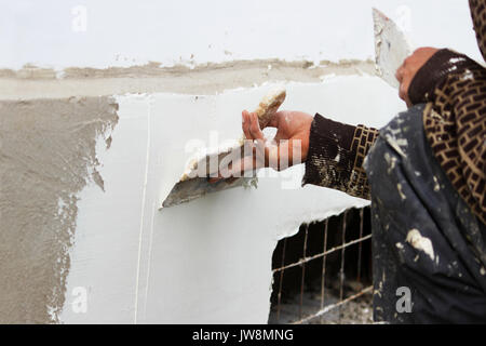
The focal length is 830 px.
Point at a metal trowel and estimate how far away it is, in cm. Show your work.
Position in the image: (215, 158)
Endpoints: (160, 208), (285, 94)
Size in the image = sqrt((285 - 160)^2 + (208 - 94)^2) = 169 px
True size ≈ 25.0 cm
Distance = focal length * true size / size in the image = 830 * 25.0 / 169 = 122.8 cm
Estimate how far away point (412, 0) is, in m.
1.69
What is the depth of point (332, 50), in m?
1.55
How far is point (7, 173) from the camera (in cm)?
108.9
